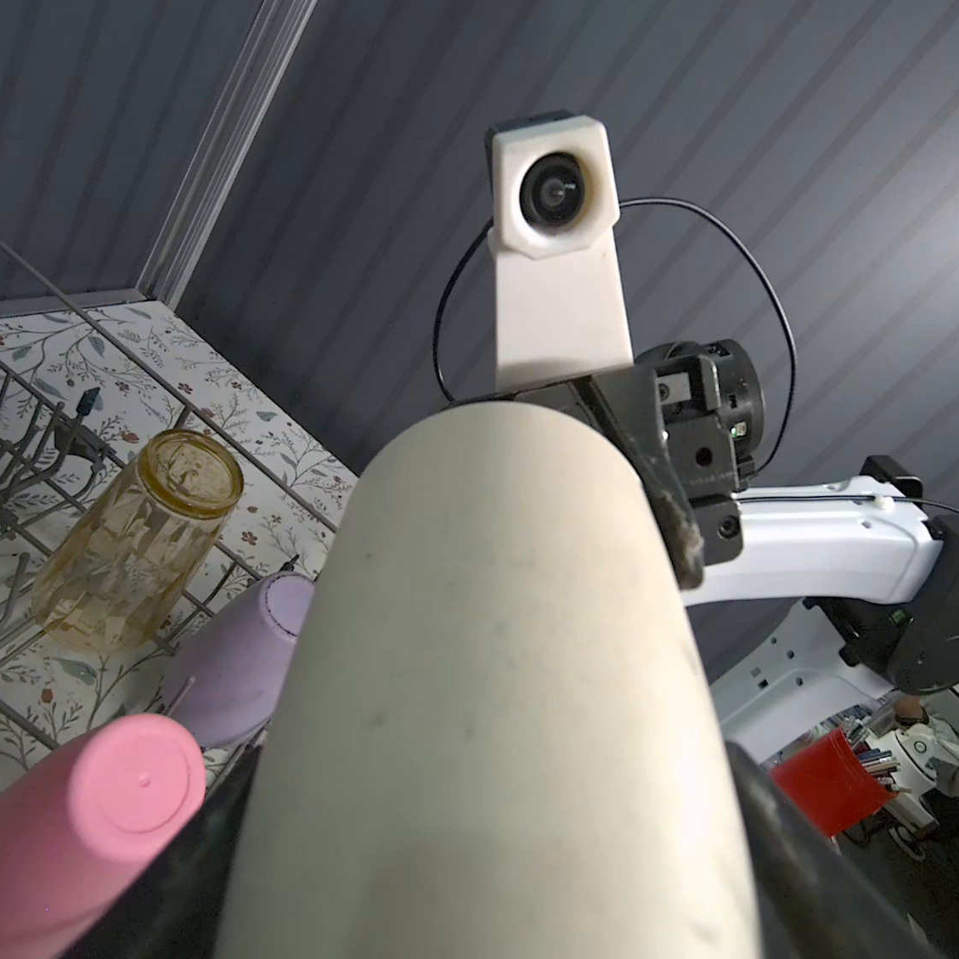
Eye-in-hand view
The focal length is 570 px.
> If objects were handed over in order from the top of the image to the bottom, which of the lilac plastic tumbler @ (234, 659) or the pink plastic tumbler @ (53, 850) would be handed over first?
the lilac plastic tumbler
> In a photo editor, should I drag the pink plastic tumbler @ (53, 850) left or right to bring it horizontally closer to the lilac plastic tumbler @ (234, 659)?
right
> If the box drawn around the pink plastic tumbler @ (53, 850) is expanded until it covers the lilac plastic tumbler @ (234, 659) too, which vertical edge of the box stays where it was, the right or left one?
left
